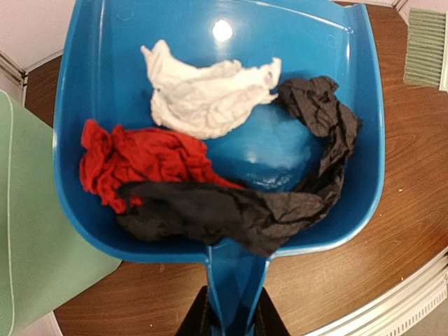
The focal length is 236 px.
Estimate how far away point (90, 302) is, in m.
0.33
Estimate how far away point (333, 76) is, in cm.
8.9
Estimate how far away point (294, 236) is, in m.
0.08
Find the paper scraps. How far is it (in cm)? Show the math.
Pixel: (207, 94)
Edge pixels: (198, 139), (210, 66)
Size in the image = √((210 - 198)² + (139 - 66)²) = 74 px
Physical size ≈ 2.4 cm
Distance from the camera = focal length × physical size / size in the image = 236 × 2.4 / 74 = 7.7 cm
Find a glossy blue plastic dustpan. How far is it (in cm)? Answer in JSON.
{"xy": [231, 42], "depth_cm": 8.3}
